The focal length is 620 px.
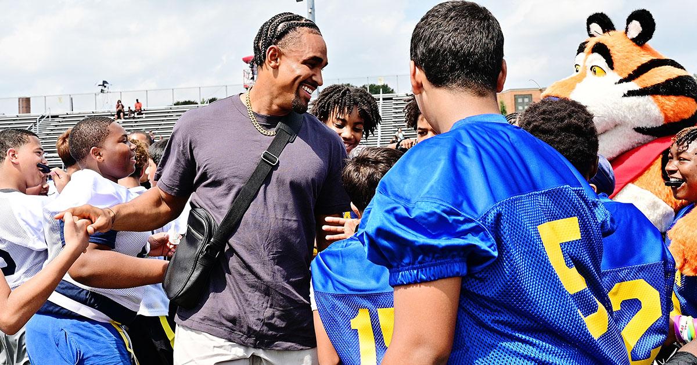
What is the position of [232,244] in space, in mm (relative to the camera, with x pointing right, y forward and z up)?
(-451, 2410, -241)

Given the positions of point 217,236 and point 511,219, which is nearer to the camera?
point 511,219

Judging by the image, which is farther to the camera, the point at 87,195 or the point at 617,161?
the point at 617,161

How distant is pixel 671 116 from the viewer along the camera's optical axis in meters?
3.85

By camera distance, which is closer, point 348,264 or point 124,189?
point 348,264

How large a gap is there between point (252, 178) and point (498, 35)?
1278 millimetres

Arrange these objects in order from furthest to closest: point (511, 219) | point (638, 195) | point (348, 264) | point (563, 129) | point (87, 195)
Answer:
point (638, 195) → point (87, 195) → point (563, 129) → point (348, 264) → point (511, 219)

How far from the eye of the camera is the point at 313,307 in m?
2.08

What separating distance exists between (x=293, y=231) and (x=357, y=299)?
0.70 metres

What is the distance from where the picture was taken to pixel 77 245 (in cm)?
220

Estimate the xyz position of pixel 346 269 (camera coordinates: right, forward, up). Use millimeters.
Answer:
(-6, 1875, -265)

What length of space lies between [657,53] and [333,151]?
2.67 m

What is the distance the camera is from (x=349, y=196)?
257 centimetres

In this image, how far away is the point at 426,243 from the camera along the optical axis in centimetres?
117

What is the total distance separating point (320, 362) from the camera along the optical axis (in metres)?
2.04

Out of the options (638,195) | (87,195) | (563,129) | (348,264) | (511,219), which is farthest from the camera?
(638,195)

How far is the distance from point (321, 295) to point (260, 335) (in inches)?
22.3

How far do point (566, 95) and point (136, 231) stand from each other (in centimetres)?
282

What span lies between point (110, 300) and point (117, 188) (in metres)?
0.57

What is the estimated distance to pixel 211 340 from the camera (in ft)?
7.79

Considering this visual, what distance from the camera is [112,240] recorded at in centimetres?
279

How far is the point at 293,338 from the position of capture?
2439 millimetres

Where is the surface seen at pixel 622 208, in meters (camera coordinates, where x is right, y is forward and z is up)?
(0.83, 1.87, -0.08)
